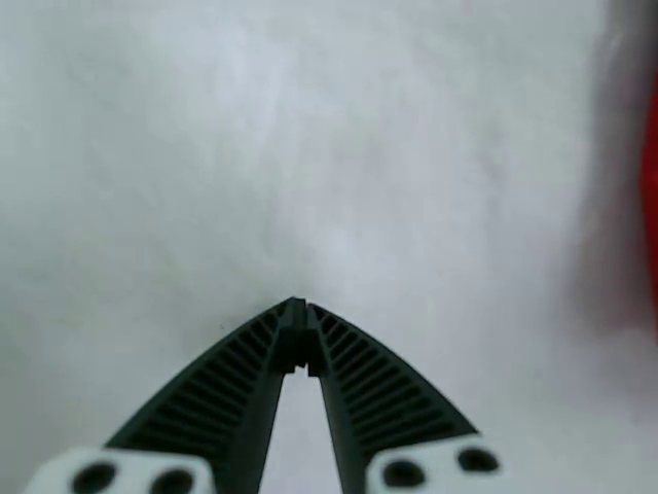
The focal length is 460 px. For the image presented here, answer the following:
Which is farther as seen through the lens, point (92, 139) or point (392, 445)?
point (92, 139)

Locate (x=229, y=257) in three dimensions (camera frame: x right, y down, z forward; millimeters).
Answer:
(-29, 3, 136)

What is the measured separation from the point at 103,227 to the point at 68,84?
4.2 centimetres

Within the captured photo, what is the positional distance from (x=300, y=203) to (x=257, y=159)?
0.058 ft

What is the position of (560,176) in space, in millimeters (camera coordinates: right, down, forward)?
(64, -19, 128)

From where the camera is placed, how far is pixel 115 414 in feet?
0.468

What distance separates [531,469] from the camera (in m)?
0.136

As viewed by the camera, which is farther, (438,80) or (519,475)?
(438,80)

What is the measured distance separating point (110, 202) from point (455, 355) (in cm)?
11.0

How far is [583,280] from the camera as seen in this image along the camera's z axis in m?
0.130

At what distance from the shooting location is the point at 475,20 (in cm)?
12.5

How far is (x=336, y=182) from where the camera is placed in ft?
0.432

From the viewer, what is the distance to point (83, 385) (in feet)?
0.467

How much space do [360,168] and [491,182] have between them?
3.7 cm

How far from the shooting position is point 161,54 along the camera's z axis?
0.131m

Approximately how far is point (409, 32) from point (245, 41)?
4.5 centimetres

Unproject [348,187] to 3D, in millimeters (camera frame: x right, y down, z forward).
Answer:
(6, -17, 132)

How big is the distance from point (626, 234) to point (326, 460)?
0.107m

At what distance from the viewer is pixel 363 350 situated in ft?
0.351

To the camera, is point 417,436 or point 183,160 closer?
point 417,436

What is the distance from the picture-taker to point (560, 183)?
0.419ft
